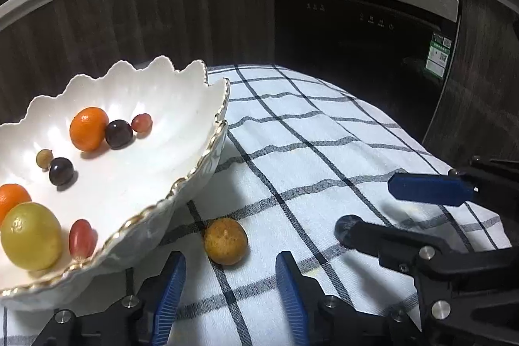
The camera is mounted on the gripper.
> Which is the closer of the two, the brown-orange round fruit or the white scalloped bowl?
the brown-orange round fruit
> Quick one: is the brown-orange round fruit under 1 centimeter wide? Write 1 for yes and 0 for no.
0
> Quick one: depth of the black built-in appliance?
35 centimeters
